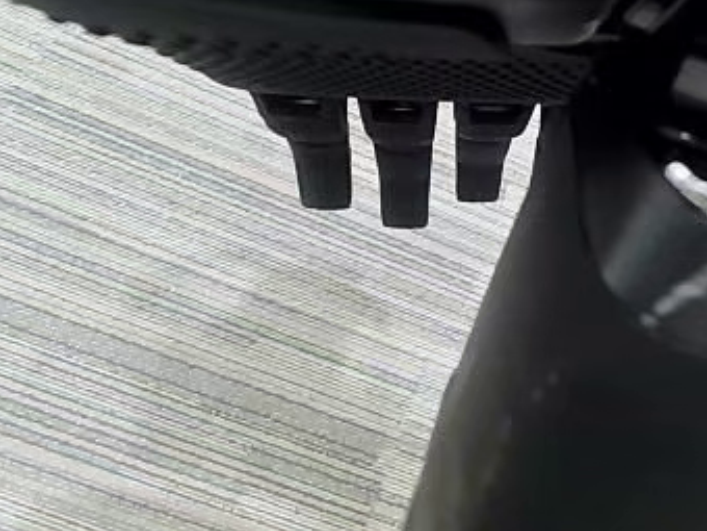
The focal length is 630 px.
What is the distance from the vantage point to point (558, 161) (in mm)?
79

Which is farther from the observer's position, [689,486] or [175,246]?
[175,246]

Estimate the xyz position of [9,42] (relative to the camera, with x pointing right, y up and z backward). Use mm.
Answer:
(-320, 214, -657)

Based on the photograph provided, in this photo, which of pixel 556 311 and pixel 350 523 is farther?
pixel 350 523

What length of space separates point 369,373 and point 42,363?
0.266 metres

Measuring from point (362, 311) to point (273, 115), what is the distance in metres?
0.499

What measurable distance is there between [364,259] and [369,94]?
21.14 inches

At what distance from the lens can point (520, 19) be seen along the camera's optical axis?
6.2 centimetres

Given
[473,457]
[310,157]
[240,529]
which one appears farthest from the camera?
[240,529]

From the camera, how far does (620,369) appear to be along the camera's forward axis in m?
0.072

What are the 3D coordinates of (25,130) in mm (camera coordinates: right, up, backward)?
(-292, 126, -636)

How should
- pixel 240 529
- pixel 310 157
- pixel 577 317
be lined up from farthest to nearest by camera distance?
pixel 240 529 > pixel 310 157 > pixel 577 317

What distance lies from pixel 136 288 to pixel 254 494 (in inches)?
8.11

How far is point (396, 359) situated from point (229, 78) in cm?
53.2

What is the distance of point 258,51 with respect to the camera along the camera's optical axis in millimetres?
76

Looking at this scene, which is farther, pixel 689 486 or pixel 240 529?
pixel 240 529

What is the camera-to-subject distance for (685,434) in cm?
7.2

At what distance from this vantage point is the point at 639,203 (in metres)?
0.066

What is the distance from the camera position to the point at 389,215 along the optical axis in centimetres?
20.0

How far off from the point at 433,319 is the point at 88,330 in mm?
298

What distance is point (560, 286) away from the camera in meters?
0.077

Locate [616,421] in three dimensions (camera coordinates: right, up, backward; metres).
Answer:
(0.033, -0.020, -0.076)

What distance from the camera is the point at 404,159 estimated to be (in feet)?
0.536
